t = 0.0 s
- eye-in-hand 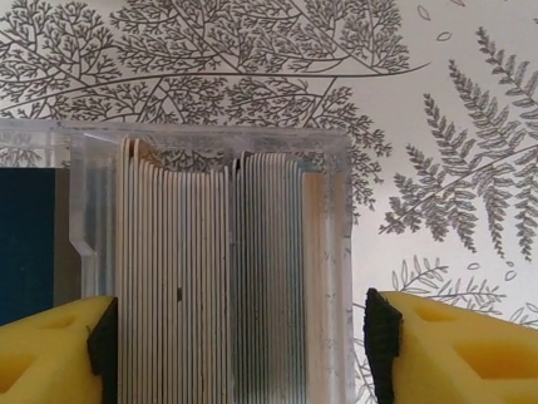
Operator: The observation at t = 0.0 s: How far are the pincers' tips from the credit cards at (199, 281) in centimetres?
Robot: 1.1
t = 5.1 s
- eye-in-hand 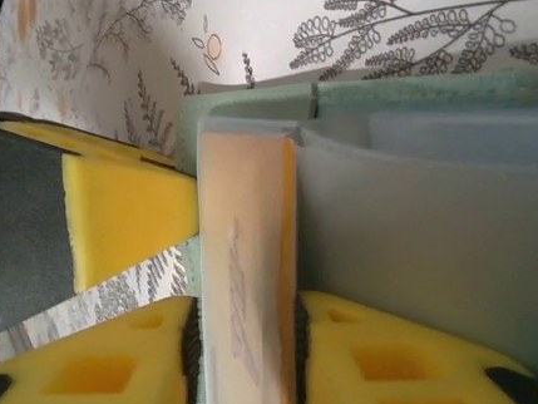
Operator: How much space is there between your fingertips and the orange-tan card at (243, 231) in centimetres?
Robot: 2.0
